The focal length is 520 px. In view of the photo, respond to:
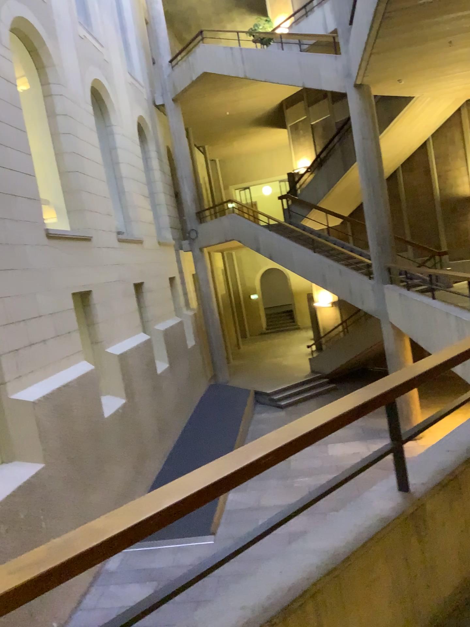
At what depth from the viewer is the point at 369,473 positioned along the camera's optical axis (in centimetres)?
203

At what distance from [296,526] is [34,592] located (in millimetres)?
1016

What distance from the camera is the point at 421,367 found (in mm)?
2115

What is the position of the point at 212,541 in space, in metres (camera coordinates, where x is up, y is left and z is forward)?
(-0.66, 0.06, 1.47)

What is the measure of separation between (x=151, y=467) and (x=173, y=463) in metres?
0.07

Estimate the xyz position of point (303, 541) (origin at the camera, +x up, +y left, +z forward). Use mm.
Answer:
(-815, -242, 1810)

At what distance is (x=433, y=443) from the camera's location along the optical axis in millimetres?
2389

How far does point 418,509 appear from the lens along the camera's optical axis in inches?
78.5

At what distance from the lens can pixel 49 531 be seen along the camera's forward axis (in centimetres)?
122

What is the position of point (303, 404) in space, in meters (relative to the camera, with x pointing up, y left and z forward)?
(-0.35, -0.25, 1.90)

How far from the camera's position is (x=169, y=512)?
4.27 feet

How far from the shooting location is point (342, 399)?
184 cm

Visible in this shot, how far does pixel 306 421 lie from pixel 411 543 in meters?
0.72

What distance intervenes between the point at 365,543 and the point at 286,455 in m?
0.50

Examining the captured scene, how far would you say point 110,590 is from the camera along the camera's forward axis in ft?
4.24

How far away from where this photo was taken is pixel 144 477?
4.67 feet
